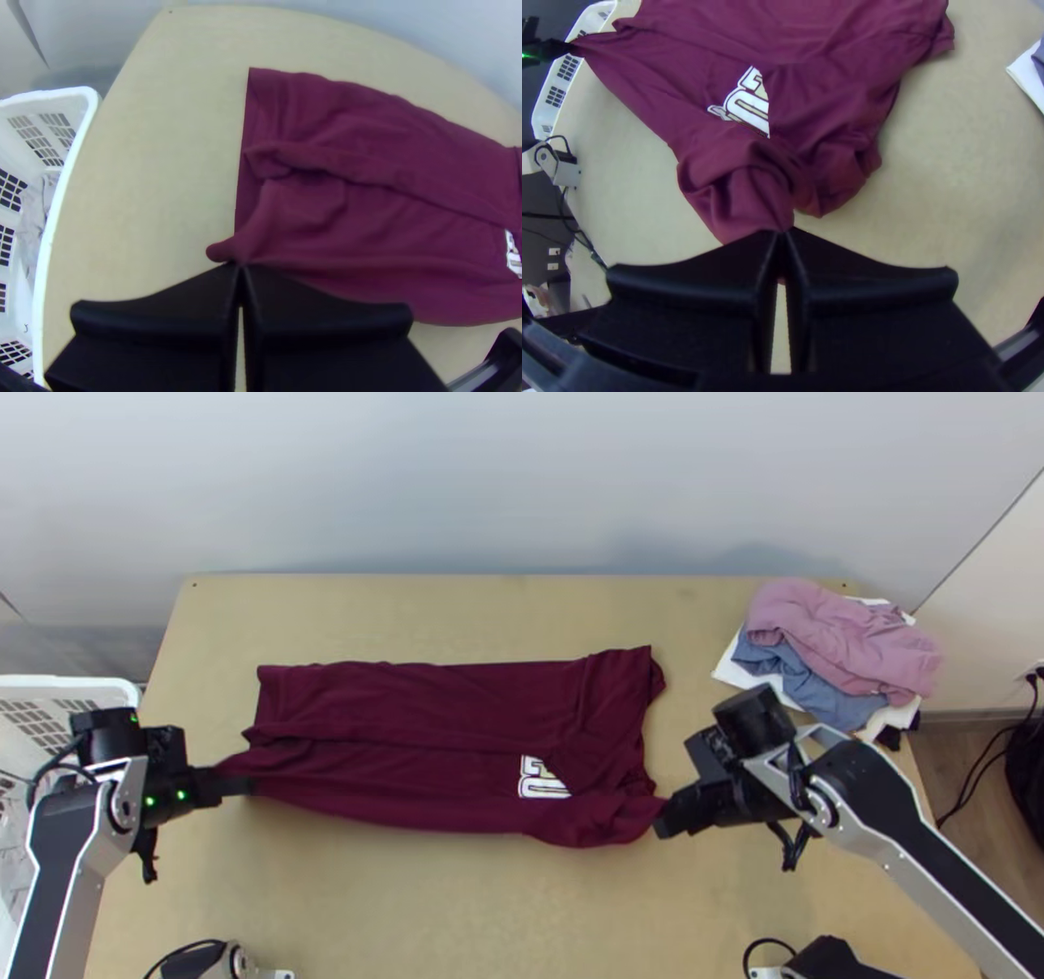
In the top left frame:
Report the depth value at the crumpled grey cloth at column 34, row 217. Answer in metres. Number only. 0.418
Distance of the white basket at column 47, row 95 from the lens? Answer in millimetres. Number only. 266
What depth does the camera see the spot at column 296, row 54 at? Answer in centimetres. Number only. 30.9
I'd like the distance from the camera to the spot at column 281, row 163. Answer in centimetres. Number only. 22.9
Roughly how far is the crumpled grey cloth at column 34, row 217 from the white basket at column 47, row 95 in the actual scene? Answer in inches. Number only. 13.2
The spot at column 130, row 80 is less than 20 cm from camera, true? no
